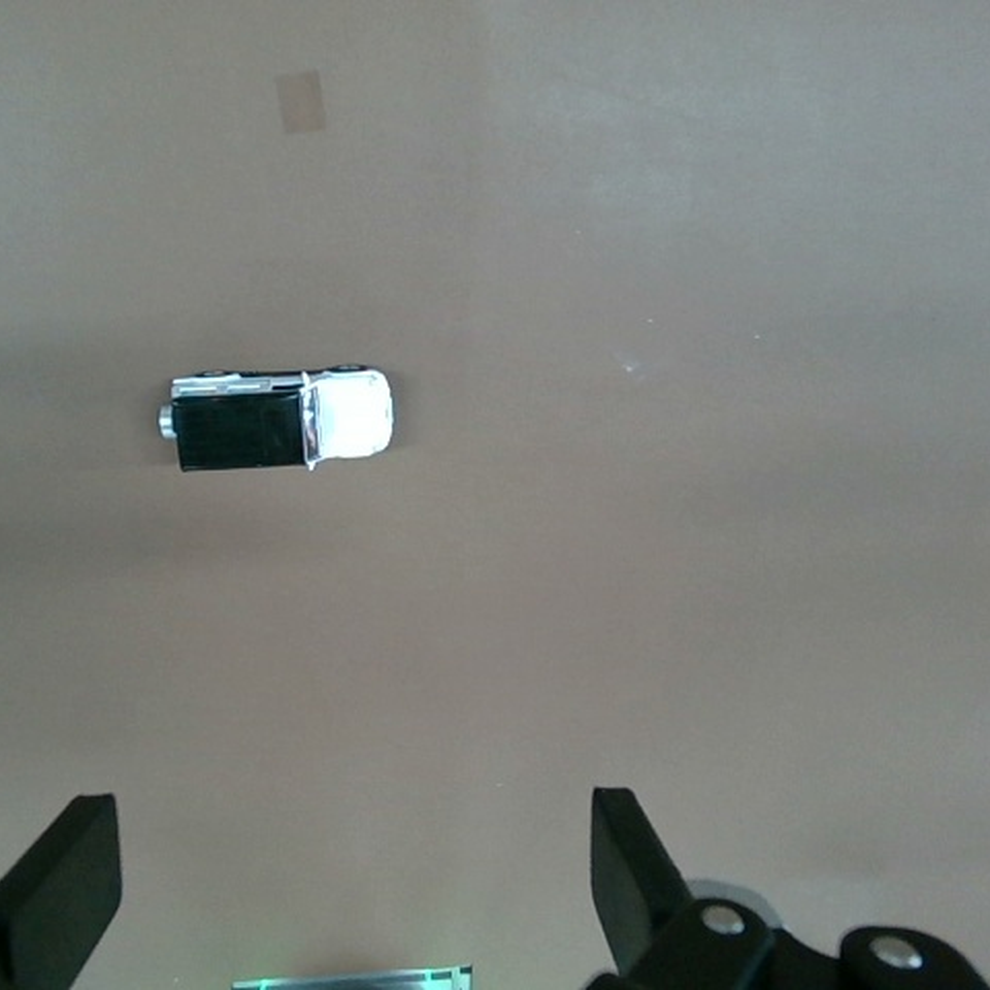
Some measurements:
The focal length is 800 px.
How far to the left or right of where the gripper is pointing is the white jeep toy at (283, 419)? Reply in plain English. If something is missing from the image, reply "can't see it".
Answer: I need to move sideways to line up with the white jeep toy at (283, 419), and the move is 2.4 inches left.
